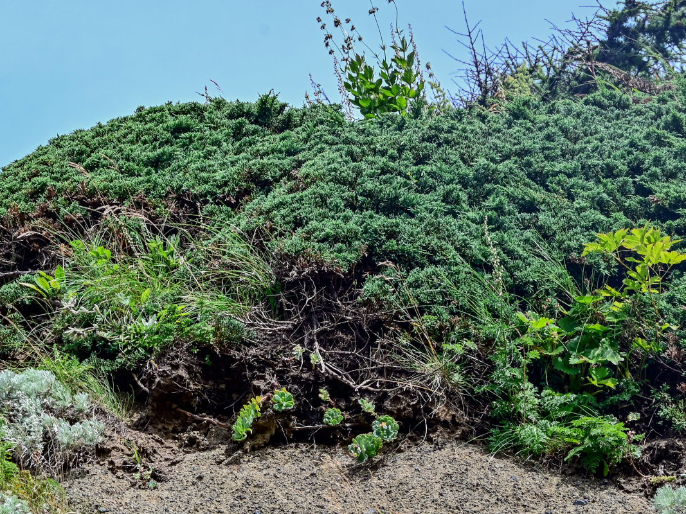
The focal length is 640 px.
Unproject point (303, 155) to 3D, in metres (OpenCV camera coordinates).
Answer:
(-0.42, -1.07, 6.79)

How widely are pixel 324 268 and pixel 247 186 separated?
6.20 feet

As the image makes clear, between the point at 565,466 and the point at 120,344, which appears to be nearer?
the point at 565,466

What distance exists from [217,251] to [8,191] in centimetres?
315

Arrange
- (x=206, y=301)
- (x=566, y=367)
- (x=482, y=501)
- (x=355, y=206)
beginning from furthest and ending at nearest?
(x=355, y=206) → (x=206, y=301) → (x=566, y=367) → (x=482, y=501)

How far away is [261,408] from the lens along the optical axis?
4088 mm

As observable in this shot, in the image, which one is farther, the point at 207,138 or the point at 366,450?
the point at 207,138

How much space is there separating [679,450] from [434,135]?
162 inches

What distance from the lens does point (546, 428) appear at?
150 inches

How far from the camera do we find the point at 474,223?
217 inches

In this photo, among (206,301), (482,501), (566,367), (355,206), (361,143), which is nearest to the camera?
(482,501)

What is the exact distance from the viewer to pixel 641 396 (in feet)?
13.7

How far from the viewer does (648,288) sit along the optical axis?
13.4ft

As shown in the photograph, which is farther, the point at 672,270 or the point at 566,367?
the point at 672,270

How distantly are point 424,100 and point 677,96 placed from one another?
307 cm

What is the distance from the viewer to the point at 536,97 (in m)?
8.10

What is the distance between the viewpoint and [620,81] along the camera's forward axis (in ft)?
31.0

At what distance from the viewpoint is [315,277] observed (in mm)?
4960

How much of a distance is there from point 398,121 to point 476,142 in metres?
1.00

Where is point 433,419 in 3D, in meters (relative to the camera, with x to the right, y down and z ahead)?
(0.58, 1.04, 4.11)

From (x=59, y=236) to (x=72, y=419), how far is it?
8.78ft

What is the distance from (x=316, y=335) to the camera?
465 centimetres

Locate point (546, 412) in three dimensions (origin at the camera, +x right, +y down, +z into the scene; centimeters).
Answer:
(127, 97, 399)
